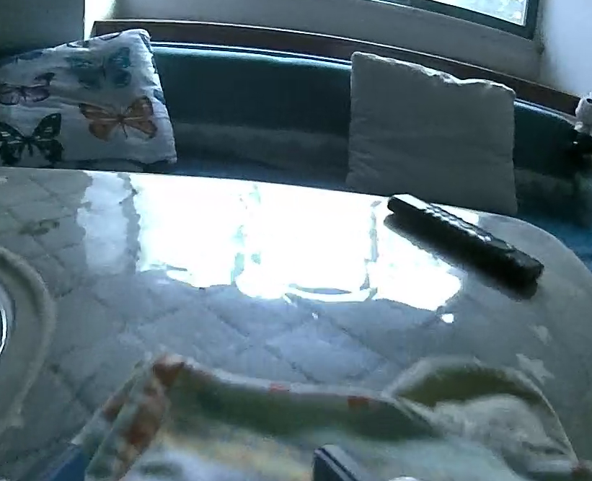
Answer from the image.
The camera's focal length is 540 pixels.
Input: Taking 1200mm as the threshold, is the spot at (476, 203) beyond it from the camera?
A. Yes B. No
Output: A. Yes
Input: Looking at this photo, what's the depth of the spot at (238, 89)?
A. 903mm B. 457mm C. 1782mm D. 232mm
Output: C. 1782mm
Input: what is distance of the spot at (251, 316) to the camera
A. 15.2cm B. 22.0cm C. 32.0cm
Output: C. 32.0cm
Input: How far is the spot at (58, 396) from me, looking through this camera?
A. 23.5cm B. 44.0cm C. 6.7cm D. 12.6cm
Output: A. 23.5cm
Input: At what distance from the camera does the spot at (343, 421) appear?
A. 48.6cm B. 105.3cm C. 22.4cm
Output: C. 22.4cm
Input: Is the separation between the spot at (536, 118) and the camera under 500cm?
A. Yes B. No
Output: A. Yes
